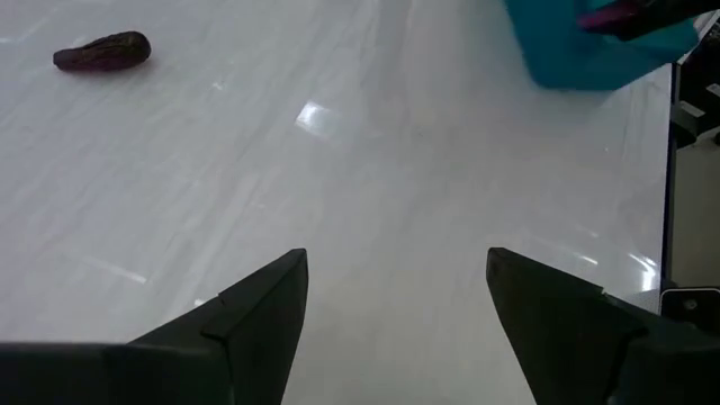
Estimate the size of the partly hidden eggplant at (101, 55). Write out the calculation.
True size: about 5.9 cm
Opposite edges: (58, 67), (148, 44)
Apparent size = sqrt((148 - 58)^2 + (67 - 44)^2) = 93 px
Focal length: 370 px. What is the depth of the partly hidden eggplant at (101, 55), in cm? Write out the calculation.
Depth = focal length * true size / apparent size = 370 * 5.9 / 93 = 23.5 cm
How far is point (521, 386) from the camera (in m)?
0.252
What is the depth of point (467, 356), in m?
0.250
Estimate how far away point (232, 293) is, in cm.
7.5
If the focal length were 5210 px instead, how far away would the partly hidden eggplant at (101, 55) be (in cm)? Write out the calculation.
Depth = focal length * true size / apparent size = 5210 * 5.9 / 93 = 330.5 cm
